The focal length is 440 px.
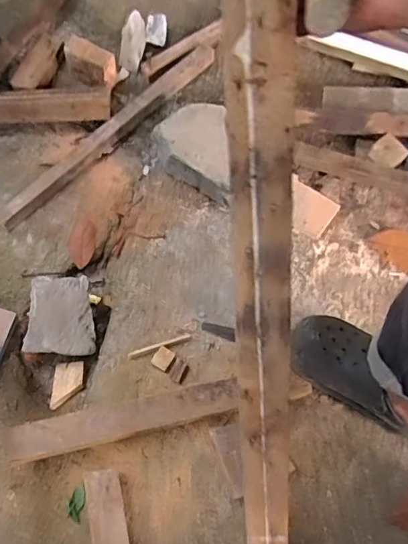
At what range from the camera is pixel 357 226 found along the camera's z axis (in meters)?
0.964

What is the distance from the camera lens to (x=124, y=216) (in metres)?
0.949

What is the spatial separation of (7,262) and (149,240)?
273 millimetres

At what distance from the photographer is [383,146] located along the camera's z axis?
1019 millimetres

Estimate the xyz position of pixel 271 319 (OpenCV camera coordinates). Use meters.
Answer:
(0.069, 0.058, 0.483)

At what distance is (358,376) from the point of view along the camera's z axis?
70.5cm

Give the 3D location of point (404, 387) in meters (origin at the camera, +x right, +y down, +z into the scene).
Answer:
(0.280, 0.170, 0.635)

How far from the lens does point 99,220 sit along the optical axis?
36.40 inches

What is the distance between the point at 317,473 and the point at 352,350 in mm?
213

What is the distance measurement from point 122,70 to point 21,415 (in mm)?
734

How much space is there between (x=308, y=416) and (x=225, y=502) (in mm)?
208

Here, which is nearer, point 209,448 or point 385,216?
point 209,448

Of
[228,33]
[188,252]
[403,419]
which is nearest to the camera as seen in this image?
[228,33]

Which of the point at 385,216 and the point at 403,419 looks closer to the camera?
the point at 403,419

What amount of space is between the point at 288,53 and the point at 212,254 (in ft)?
1.557

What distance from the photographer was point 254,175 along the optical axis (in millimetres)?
463

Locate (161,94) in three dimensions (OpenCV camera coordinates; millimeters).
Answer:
(-95, -319, 1050)

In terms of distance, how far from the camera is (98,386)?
0.750 meters

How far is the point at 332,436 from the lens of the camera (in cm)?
74.3

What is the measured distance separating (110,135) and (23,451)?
642 mm

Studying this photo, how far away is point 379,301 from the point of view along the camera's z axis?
88.0cm

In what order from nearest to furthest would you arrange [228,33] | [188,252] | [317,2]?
[317,2] → [228,33] → [188,252]
